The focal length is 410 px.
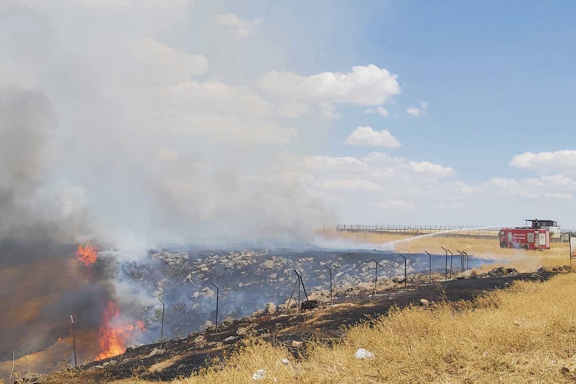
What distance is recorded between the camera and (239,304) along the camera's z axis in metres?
25.4

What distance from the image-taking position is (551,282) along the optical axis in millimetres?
17453

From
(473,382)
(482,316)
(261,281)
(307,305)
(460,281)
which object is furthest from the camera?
(261,281)

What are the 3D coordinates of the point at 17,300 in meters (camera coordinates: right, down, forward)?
(-16.26, 6.51, 24.42)

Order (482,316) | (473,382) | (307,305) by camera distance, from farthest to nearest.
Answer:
1. (307,305)
2. (482,316)
3. (473,382)

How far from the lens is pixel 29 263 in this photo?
92.8 feet

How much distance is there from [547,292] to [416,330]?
690cm

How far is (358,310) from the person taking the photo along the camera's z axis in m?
16.2

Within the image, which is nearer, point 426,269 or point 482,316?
point 482,316

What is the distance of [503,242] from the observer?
45.1 metres

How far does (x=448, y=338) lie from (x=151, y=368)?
8.02 metres

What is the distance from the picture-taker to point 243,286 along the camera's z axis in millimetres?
29062

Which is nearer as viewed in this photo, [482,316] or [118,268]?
[482,316]

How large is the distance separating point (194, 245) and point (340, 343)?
127ft

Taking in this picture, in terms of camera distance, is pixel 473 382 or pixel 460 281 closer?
pixel 473 382

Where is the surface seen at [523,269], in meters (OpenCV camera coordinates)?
(16.09, 5.32, 27.80)

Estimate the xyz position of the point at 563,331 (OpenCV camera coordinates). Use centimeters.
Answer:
(639, 323, 942)

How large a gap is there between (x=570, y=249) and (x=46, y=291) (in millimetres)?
31556

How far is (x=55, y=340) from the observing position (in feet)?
70.1

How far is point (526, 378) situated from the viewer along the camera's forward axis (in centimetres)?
670

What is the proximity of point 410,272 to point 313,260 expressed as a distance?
29.8 feet

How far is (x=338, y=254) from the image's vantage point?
40688mm

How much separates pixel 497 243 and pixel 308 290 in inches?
1385
